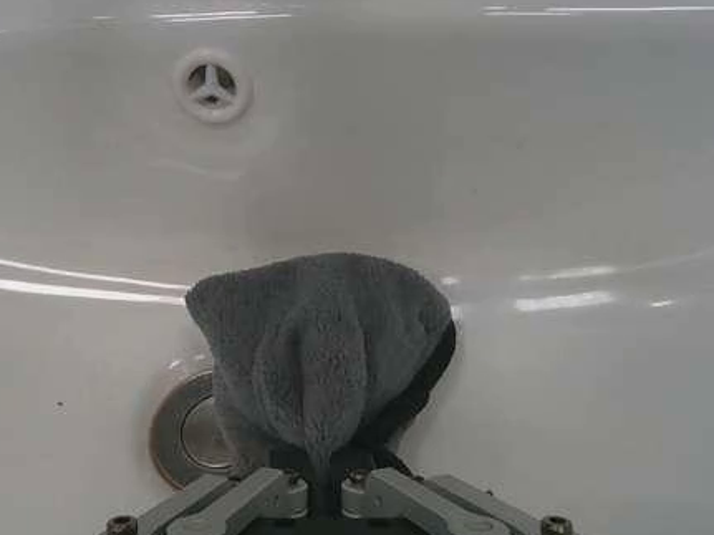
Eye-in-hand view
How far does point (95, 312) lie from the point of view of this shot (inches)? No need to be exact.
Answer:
11 inches.
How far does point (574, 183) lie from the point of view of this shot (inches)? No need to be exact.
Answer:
10 inches.
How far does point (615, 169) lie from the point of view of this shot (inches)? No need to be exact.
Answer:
9 inches.
